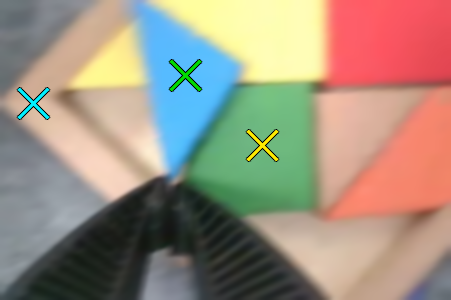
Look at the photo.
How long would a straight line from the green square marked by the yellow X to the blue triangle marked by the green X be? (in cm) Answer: 2.9
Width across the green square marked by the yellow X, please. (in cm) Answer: 3.4
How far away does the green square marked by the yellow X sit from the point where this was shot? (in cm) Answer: 12.8
